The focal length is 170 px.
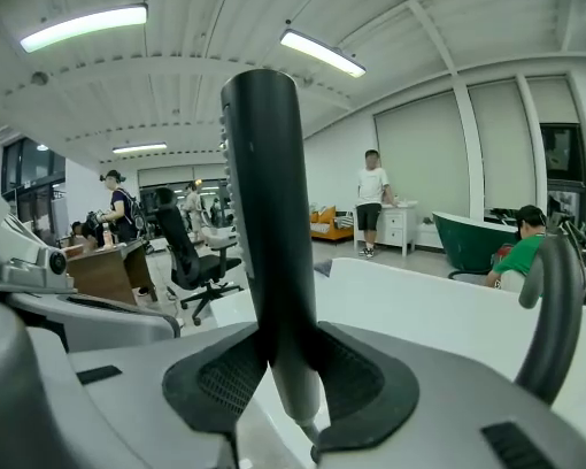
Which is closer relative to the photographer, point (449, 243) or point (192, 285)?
point (192, 285)

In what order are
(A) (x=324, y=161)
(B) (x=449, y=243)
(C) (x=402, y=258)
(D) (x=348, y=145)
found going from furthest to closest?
1. (A) (x=324, y=161)
2. (D) (x=348, y=145)
3. (C) (x=402, y=258)
4. (B) (x=449, y=243)

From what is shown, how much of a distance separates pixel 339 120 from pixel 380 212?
2.424m

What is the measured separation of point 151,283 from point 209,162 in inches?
161.55

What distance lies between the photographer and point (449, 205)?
2.146 m

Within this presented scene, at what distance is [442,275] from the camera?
1.644m

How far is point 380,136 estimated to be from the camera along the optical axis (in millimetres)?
2848

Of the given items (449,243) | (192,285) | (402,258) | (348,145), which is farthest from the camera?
(348,145)

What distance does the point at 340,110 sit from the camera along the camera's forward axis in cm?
312.7

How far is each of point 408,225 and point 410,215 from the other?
0.561 feet

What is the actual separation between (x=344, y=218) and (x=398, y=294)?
2.872 metres

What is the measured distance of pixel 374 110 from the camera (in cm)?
276.8

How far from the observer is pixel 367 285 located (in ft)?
2.608

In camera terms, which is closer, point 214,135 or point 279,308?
point 279,308

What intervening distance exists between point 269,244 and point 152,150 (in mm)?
5646

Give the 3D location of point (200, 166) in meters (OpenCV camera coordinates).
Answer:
(-2.678, -1.989, 4.488)

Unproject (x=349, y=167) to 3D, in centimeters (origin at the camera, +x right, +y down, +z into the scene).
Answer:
(124.2, -147.1, 355.0)

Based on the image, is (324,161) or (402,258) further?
(324,161)

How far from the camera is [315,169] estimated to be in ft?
14.386

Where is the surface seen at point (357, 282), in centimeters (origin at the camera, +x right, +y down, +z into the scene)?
(33.0, 24.2, 83.1)

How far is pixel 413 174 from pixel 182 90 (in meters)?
4.012

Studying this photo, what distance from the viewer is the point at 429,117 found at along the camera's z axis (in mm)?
2045

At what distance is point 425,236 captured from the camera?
2.415 m
